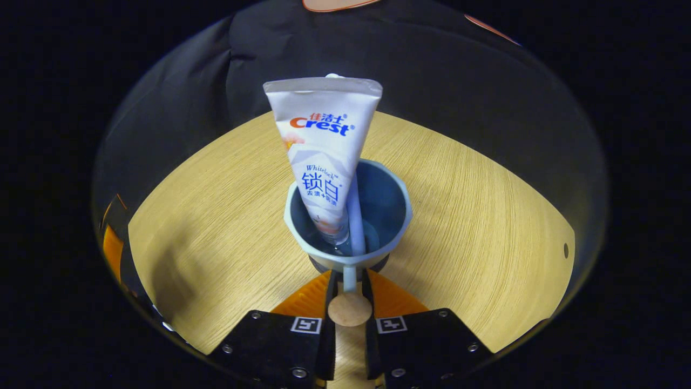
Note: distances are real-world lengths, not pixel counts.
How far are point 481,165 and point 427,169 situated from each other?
172mm

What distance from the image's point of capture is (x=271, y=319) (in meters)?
0.060

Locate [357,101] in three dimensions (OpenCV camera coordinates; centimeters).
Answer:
(0.5, -4.4, 5.8)

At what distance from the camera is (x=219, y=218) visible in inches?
8.98

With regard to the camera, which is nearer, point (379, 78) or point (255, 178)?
point (255, 178)

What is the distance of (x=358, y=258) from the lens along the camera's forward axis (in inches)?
4.21

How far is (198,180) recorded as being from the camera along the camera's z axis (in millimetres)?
286

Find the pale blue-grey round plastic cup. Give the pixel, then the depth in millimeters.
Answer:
(397, 208), 142 millimeters

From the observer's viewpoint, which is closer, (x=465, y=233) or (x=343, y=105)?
(x=343, y=105)

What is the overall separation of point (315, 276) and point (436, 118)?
44.4cm

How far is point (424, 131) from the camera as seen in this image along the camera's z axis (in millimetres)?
391

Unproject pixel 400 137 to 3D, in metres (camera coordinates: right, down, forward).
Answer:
(0.126, -0.162, 0.366)

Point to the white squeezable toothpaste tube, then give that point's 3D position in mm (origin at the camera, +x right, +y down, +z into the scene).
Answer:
(323, 156), at (-11, -24, 83)

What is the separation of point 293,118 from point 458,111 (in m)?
0.389

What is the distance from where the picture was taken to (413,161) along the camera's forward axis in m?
0.311

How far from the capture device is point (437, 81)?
9.55 inches

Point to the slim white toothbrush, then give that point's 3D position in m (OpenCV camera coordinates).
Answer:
(355, 215), at (0.007, 0.015, 0.138)

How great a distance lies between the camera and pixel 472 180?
0.284m

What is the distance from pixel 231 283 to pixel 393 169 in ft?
1.076
